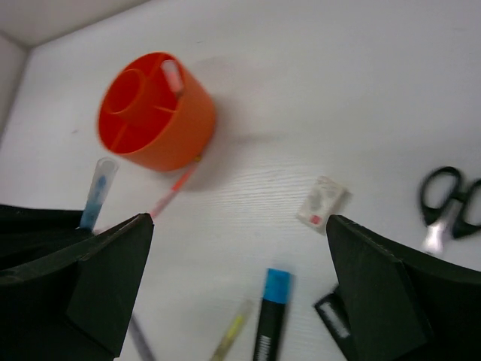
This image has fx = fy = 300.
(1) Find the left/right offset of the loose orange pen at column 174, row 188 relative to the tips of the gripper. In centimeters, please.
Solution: Should be 9.3 centimeters left.
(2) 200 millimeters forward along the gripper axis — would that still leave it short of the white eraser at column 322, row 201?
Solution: No
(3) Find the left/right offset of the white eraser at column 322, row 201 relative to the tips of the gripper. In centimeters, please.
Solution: Looks like 8.9 centimeters right.
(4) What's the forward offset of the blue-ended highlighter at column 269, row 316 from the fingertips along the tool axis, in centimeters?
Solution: 1.1 centimeters more.
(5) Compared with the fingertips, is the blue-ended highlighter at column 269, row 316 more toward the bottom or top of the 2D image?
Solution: The blue-ended highlighter at column 269, row 316 is closer to the bottom edge than the fingertips.
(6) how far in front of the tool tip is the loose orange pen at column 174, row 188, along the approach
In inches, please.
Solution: 7.5 inches or so.
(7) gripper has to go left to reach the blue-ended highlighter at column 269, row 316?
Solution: No
